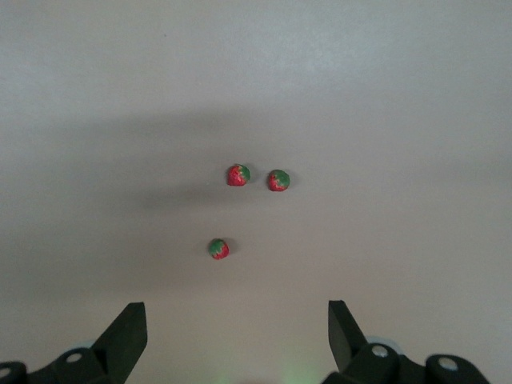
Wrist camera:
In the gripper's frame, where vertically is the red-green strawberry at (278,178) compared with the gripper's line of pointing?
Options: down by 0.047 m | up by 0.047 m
up by 0.047 m
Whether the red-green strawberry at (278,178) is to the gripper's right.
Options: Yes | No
Yes
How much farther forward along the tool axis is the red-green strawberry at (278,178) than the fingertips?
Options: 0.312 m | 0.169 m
0.312 m
